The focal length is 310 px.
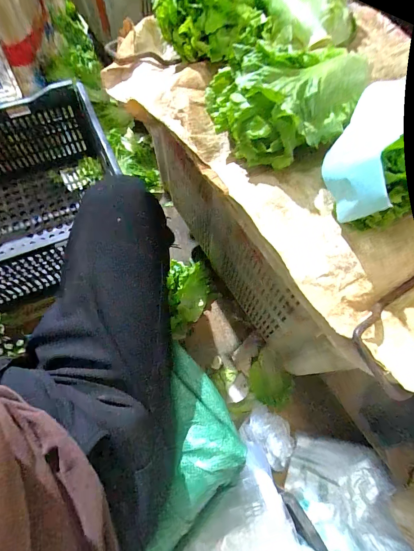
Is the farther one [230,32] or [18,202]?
[18,202]

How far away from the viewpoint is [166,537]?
37.5 centimetres

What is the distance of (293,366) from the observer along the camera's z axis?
578mm

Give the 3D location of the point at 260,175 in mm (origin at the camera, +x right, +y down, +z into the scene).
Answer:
(66, -123, 376)

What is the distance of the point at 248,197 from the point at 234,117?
88mm

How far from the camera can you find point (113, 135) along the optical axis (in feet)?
3.30

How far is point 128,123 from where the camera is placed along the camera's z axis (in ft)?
3.54

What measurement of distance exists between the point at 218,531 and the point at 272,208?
0.48 metres

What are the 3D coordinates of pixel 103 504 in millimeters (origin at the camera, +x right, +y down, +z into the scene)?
(-87, 193, 257)

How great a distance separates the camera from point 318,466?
694mm

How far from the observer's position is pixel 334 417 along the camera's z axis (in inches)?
28.20

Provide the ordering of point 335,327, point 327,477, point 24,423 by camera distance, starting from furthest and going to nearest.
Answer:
point 327,477
point 335,327
point 24,423

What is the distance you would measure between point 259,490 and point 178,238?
66.7cm

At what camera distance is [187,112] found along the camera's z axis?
407 millimetres

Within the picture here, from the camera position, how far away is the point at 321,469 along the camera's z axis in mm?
691

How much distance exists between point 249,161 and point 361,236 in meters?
0.16

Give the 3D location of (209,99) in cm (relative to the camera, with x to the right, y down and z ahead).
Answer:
(0.4, -24.5, 42.7)

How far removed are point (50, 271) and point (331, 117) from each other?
62.8 centimetres

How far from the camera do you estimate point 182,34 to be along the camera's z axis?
432mm

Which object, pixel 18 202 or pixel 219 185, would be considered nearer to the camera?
pixel 219 185

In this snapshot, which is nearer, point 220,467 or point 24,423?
point 24,423

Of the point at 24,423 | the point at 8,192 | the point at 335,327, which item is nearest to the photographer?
the point at 24,423

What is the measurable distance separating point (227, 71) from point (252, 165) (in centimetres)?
13.8
